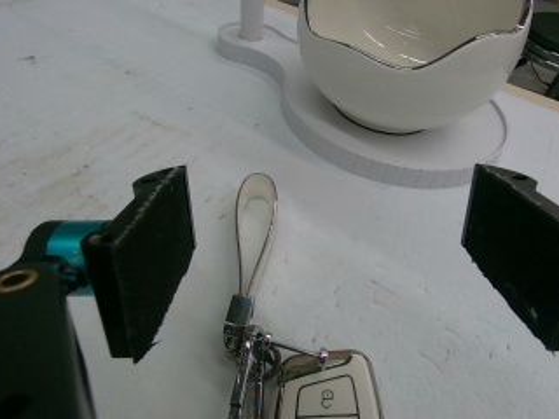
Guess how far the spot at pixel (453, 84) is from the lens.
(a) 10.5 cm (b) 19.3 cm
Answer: b
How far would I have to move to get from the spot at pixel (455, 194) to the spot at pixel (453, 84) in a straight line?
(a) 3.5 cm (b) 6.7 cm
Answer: b
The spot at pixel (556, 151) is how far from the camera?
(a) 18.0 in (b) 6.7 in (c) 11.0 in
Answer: c
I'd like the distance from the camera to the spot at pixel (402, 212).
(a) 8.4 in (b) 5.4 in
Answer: a
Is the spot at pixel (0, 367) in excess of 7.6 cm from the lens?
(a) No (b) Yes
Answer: a
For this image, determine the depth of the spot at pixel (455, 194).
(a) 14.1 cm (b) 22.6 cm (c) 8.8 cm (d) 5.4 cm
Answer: b
